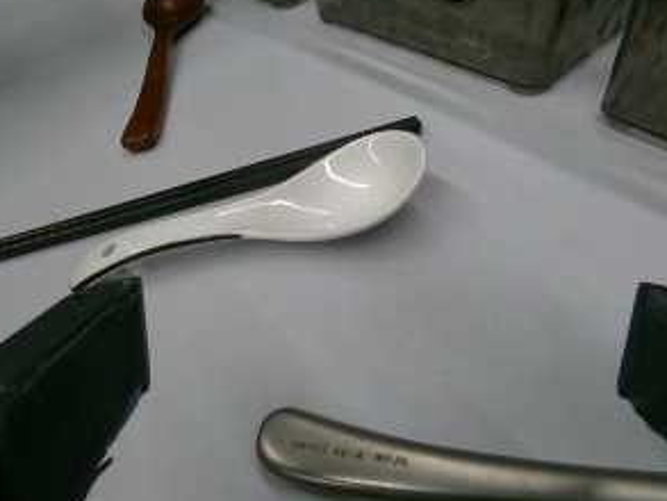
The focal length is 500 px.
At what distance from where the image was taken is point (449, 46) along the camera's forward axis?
0.742 ft

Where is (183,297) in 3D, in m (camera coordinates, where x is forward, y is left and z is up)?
(0.169, 0.052, -0.016)

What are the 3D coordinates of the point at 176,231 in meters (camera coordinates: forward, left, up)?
(0.170, 0.054, 0.007)

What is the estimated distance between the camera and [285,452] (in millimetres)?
124

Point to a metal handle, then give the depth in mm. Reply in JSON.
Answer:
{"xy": [465, 467], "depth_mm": 115}

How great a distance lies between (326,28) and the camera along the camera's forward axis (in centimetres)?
28.1

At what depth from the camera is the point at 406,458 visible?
0.118 metres

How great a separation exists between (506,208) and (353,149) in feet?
0.187

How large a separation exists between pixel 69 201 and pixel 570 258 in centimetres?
20.1

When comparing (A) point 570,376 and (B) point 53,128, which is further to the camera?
(B) point 53,128

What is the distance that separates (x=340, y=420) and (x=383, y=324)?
3.2cm

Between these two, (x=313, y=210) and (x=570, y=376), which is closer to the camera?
(x=570, y=376)

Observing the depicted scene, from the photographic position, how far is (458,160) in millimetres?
191

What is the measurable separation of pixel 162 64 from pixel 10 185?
0.100 metres

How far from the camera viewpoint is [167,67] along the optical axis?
27.2 centimetres

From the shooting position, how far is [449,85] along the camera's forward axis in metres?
0.225

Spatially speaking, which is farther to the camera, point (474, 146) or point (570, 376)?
point (474, 146)

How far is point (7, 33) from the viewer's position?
0.360 meters
